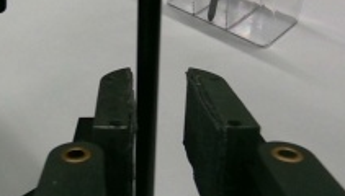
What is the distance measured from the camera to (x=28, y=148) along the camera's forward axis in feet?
0.868

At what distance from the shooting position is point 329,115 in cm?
27.6

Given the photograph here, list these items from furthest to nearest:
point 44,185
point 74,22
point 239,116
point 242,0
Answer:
point 74,22 → point 242,0 → point 239,116 → point 44,185

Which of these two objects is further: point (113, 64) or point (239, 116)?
point (113, 64)

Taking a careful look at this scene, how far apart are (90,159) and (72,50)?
11.60 inches

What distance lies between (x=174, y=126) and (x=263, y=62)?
0.342 feet

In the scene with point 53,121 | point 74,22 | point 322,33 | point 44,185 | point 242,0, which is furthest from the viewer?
point 74,22

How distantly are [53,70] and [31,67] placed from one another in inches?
0.95

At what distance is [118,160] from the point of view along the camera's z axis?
0.078m

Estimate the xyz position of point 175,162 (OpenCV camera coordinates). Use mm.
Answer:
(1, 45, 252)

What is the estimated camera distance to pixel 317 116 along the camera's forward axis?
27.5 centimetres

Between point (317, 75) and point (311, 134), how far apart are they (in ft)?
0.207

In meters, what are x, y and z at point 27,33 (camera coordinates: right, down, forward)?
(-0.159, -0.070, 0.370)

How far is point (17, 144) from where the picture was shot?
267 millimetres

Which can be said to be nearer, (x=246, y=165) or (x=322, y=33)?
(x=246, y=165)

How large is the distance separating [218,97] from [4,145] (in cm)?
22.8

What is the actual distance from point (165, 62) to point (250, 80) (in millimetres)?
76

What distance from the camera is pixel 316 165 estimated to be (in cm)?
7.2

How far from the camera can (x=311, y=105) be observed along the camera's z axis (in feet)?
0.929

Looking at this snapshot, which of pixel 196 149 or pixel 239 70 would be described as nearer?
pixel 196 149

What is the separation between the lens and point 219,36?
1.142 feet

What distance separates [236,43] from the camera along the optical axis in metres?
0.339

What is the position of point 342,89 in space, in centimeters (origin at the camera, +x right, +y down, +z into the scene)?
(13.0, -0.8, 29.3)
